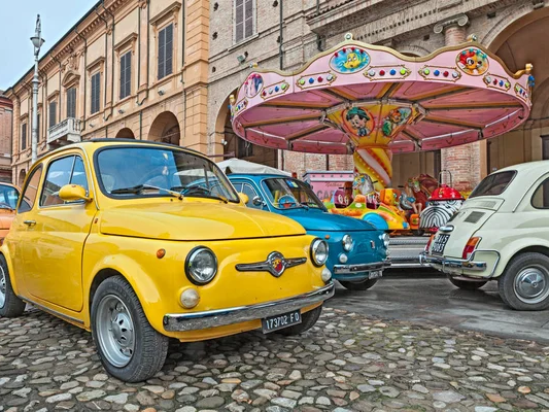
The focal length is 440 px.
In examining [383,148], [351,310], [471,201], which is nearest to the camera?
[351,310]

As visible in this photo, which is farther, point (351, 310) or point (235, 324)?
point (351, 310)

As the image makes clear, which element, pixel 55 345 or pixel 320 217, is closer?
pixel 55 345

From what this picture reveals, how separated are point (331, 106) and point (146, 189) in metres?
7.36

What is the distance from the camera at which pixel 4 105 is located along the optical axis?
4422 cm

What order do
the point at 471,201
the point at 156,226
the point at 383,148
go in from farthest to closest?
the point at 383,148, the point at 471,201, the point at 156,226

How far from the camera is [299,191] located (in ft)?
22.5

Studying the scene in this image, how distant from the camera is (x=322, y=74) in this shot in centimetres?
835

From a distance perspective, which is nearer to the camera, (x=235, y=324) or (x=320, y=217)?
(x=235, y=324)

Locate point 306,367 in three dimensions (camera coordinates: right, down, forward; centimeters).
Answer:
(24, 119, 325)

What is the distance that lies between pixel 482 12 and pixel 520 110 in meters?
3.10

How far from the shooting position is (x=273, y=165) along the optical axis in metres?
21.4

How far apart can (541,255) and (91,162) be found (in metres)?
5.05

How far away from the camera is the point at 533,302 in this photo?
522 cm

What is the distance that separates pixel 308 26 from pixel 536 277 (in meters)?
13.0

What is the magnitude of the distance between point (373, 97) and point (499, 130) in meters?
4.67

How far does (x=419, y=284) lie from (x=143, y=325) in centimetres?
555

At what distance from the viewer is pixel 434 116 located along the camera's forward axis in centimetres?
1138

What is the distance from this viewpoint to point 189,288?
2723 mm

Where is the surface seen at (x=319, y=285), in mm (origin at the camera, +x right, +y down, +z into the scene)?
(360, 633, 3492)

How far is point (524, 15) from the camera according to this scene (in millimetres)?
11061

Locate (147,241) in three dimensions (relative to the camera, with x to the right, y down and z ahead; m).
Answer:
(-0.84, 0.24, 2.93)

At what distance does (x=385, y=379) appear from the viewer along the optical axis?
9.92 feet
